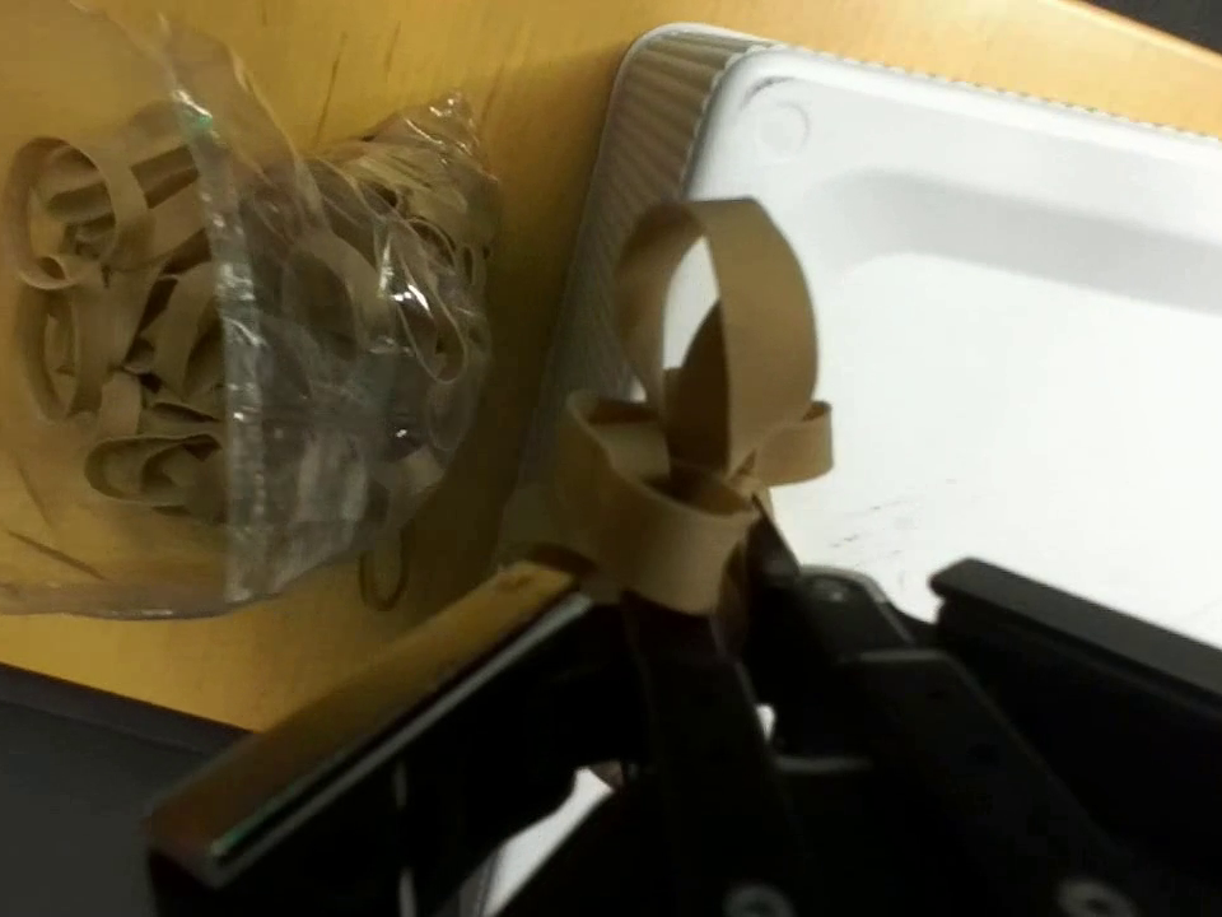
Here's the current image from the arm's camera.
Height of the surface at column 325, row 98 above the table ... 0 millimetres
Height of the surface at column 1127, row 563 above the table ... 158 millimetres
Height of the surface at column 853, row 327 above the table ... 158 millimetres
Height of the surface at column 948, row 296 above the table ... 156 millimetres
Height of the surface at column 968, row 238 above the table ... 157 millimetres
